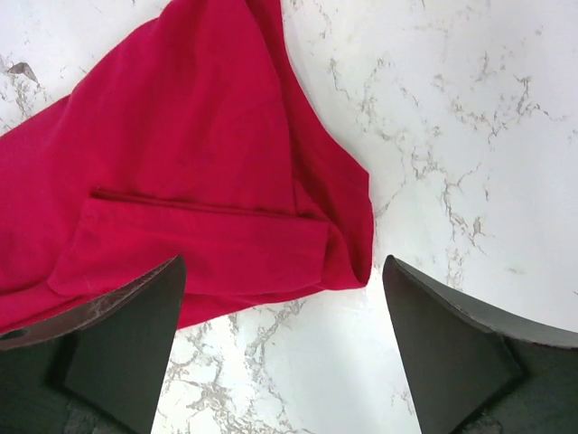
how far forward must the claw go to be level with the cloth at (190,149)
I need it in inches. Round it. Leave out the unit.
=> 4
On which side, left or right, of the fingers is the cloth?
=> left
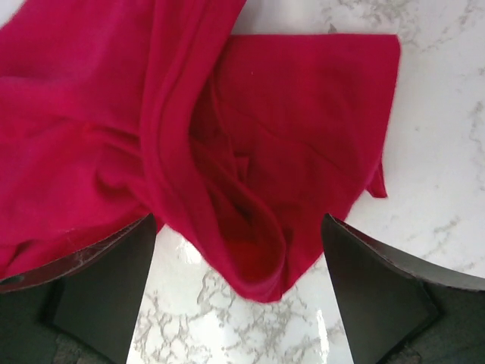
On which side, left or right, of the fingers is the red cloth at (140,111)?
=> left
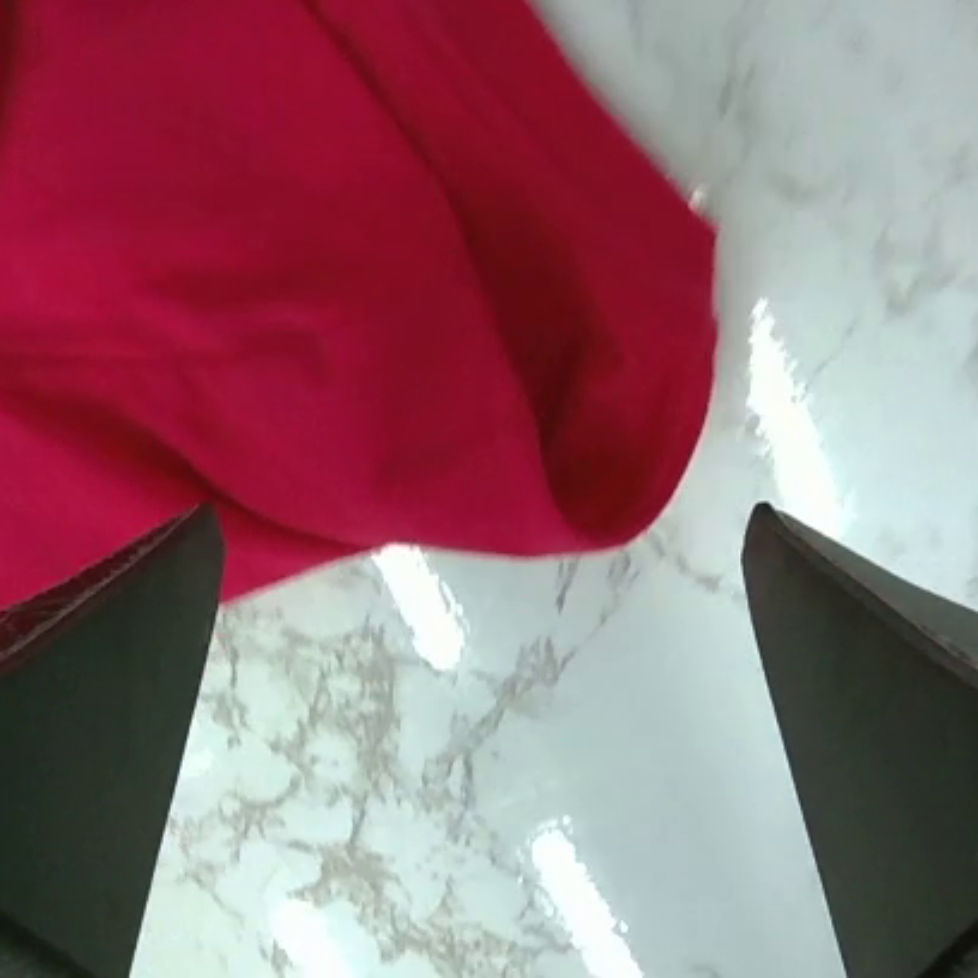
On which side, left or right, of the fingers is the red cloth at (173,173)?
=> left
